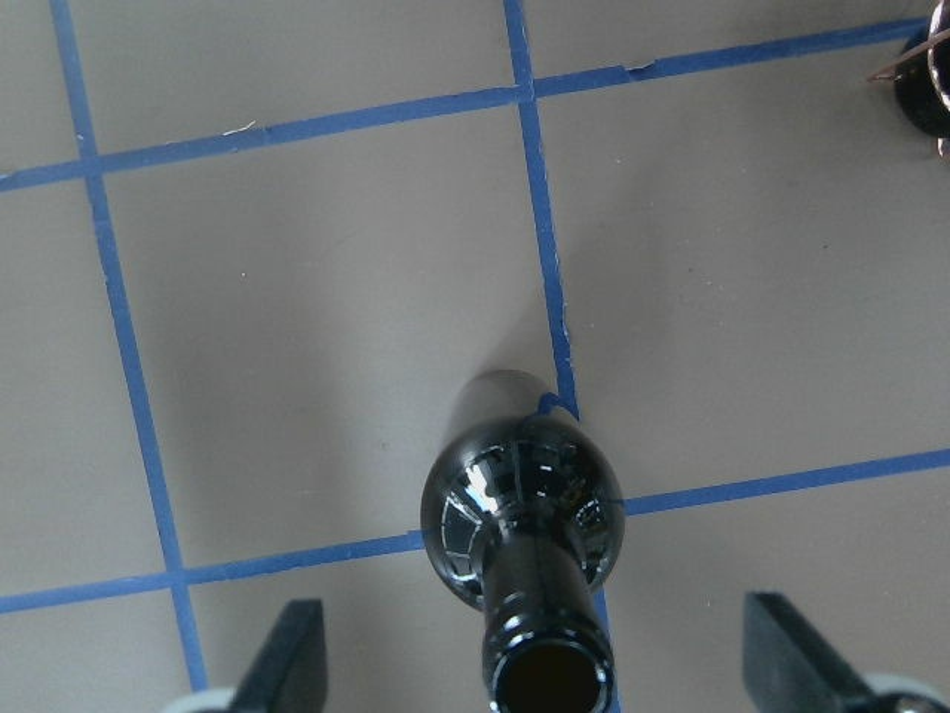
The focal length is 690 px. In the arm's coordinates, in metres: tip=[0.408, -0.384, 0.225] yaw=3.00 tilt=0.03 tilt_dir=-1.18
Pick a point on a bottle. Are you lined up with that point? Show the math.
Bottle: at (523, 513)
Spot straight below the gripper: (530, 610)
Offset right in the image: about 0.001 m
Offset up in the image: about 0.007 m
Image right, in the arm's axes = (cos(yaw), sin(yaw)) = (cos(3.00), sin(3.00)) = (-0.990, 0.141)
Image up, in the arm's axes = (-sin(yaw), cos(yaw)) = (-0.141, -0.990)
Move = offset right * image right + offset up * image up = 0.001 * (-0.990, 0.141) + 0.007 * (-0.141, -0.990) = (-0.002, -0.007) m
New position = tip + move = (0.408, -0.384) + (-0.002, -0.007) = (0.406, -0.391) m
Distance to move = sqrt((-0.002)^2 + (-0.007)^2) = 0.007 m
Lined up (within 0.02 m)? 0.007 < 0.02, so yes
